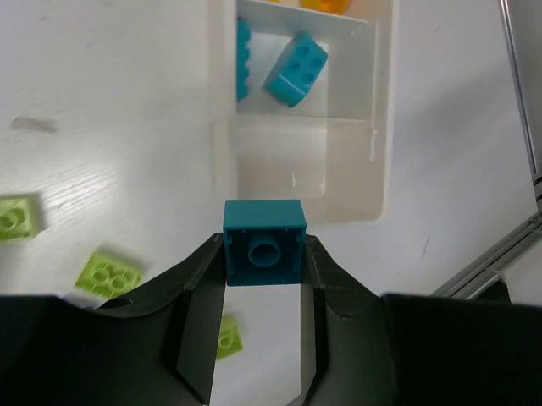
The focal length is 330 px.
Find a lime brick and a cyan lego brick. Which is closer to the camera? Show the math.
Lime brick: pixel (107, 277), depth ~ 27.9 cm
Cyan lego brick: pixel (264, 230), depth ~ 12.9 cm
Comparison: 12.9 < 27.9
Answer: cyan lego brick
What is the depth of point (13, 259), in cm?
26.9
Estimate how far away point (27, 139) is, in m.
0.262
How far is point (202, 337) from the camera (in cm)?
10.4
